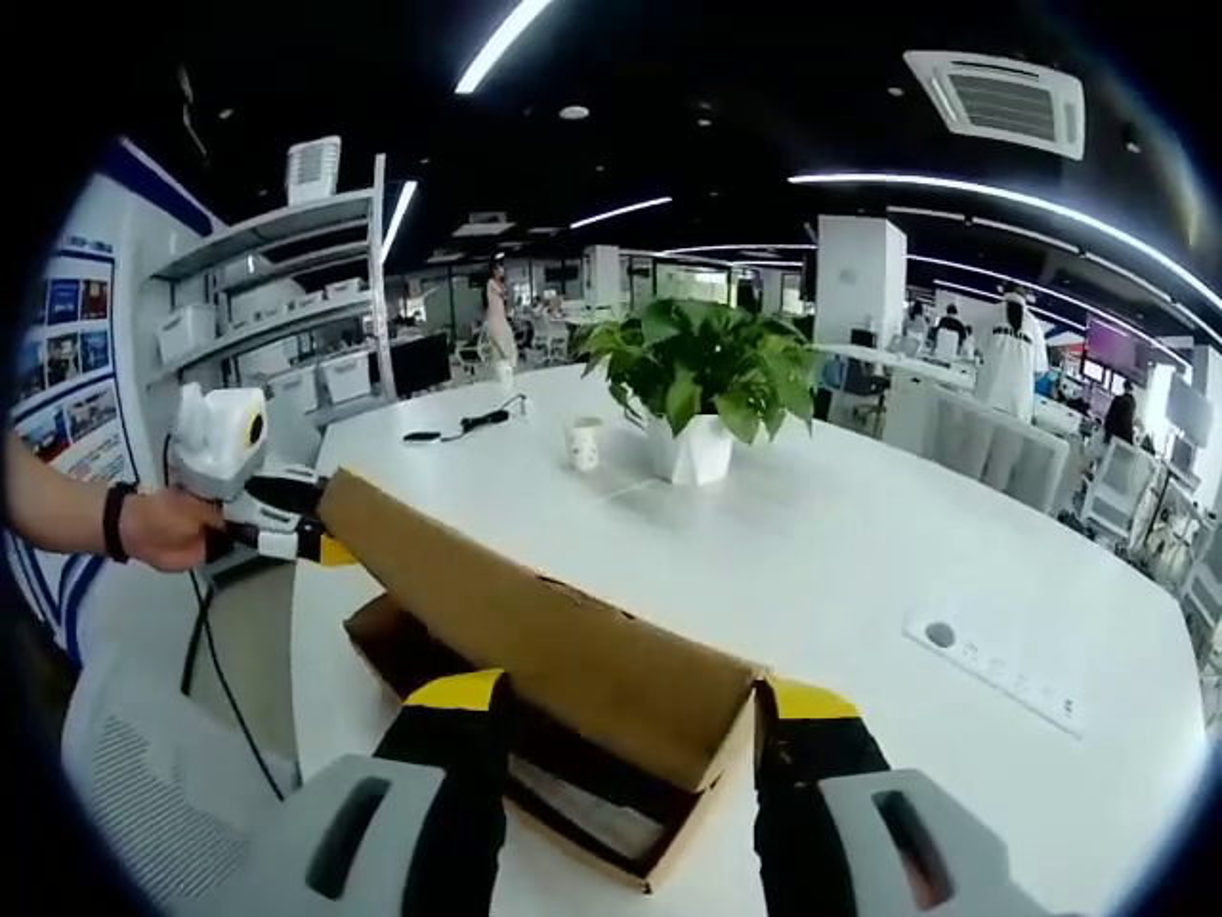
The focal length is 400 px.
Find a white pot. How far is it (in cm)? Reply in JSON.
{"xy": [694, 457], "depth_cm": 62.6}
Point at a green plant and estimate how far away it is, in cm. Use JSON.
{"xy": [690, 358], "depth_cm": 53.6}
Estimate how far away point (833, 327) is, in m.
4.749
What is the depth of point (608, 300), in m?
5.986
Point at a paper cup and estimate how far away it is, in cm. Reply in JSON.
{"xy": [583, 430], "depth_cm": 68.2}
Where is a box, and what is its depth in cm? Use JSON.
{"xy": [634, 717], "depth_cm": 10.0}
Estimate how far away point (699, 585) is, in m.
0.439
